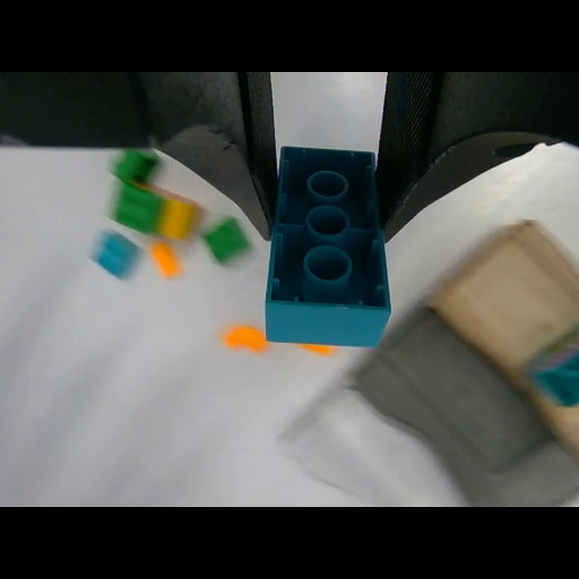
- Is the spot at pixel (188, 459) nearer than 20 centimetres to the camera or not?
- no
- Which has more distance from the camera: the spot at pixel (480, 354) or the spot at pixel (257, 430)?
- The spot at pixel (257, 430) is further.
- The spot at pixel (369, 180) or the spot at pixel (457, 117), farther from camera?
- I think the spot at pixel (369, 180).
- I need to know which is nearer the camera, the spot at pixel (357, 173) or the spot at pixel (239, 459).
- That would be the spot at pixel (357, 173).
